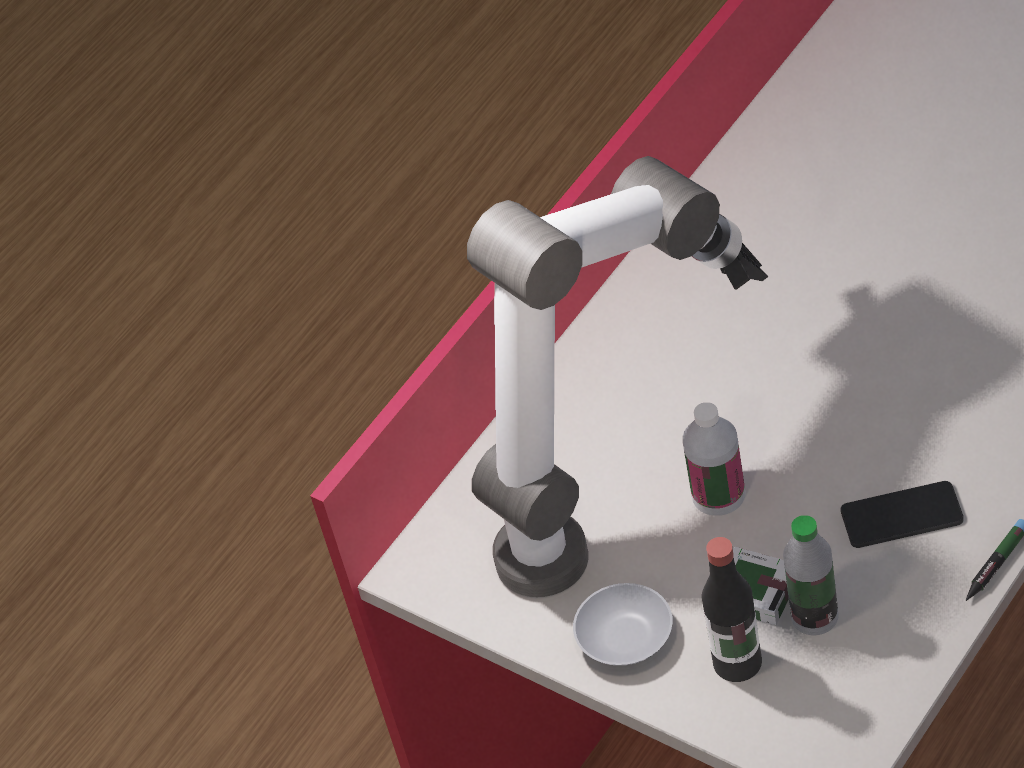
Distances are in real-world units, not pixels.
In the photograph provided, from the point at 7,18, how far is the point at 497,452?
8.928ft

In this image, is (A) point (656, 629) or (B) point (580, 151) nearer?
(A) point (656, 629)

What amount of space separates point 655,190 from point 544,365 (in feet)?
0.828

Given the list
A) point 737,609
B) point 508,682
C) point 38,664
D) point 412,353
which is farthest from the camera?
point 412,353

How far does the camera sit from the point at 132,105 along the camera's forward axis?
5.524 m

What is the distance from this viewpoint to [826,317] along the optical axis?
12.264 feet

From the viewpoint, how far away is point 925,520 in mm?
3482

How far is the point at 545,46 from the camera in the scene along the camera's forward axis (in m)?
5.452

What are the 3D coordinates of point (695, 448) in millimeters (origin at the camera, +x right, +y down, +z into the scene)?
(228, 80, 3464)

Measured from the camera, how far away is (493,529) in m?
3.588

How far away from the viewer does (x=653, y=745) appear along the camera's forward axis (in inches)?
171.52

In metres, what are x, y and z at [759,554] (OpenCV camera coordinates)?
(0.307, 0.212, 3.461)

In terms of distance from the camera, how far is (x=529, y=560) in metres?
3.487

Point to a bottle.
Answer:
(713, 462)

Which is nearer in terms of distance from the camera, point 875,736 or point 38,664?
point 875,736

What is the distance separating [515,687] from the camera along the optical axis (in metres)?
4.055

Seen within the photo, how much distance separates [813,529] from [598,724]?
1.152 metres

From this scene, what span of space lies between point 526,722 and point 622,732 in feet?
0.980

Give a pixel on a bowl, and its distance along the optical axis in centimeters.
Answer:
(622, 624), 345.4 centimeters
